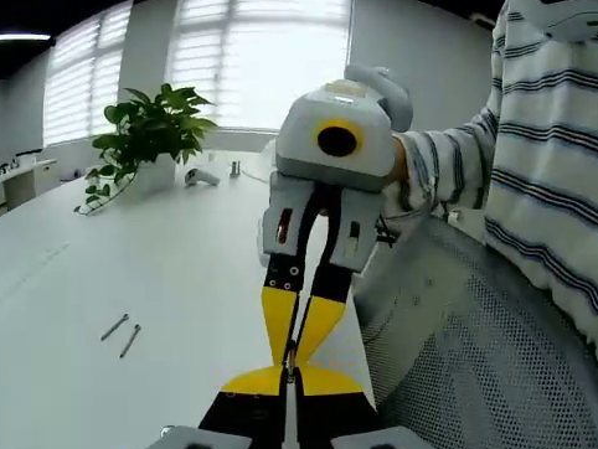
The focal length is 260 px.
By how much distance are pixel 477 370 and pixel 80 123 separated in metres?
3.871

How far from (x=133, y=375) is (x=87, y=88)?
3.618 metres

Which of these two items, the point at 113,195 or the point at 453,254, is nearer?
the point at 453,254

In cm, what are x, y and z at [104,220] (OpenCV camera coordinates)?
(-48.1, -2.4, 52.5)

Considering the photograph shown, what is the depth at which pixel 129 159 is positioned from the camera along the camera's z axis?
64.3 cm

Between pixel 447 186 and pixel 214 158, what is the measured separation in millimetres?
1363

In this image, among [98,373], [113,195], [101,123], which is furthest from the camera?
[101,123]

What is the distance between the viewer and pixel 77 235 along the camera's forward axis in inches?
17.32

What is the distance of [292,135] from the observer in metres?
0.152

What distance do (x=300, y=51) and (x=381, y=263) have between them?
7.774ft

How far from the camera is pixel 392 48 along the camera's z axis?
189.1 centimetres

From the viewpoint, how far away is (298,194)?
178 mm

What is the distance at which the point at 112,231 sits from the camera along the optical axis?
47.7cm

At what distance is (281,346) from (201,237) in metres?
0.408

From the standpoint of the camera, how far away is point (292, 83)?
7.085 ft

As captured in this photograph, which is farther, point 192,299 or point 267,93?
point 267,93

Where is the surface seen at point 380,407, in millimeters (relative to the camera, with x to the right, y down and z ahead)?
(94, 199, 229)

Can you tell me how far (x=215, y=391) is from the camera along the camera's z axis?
0.654 ft

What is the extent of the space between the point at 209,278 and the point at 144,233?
0.229m

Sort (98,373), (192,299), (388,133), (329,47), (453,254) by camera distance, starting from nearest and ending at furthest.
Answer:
(388,133) → (98,373) → (453,254) → (192,299) → (329,47)

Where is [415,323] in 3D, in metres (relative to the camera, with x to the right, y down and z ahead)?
(0.142, 0.115, 0.279)

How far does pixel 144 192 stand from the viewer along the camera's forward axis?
731 millimetres

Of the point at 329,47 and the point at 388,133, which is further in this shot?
the point at 329,47
